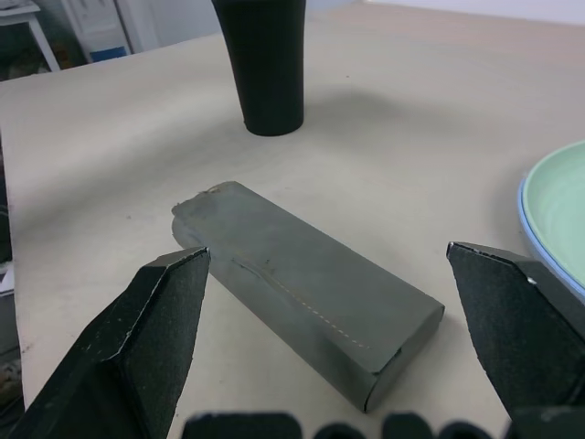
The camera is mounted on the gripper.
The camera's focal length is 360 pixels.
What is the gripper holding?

The gripper isn't holding anything.

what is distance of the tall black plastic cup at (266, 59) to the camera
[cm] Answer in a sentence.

In this image, the depth of the tall black plastic cup at (266, 59) is roughly 27.8 cm.

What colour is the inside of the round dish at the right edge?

It is pale green.

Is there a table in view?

Yes, there is.

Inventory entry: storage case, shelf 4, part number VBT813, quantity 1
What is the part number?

VBT813

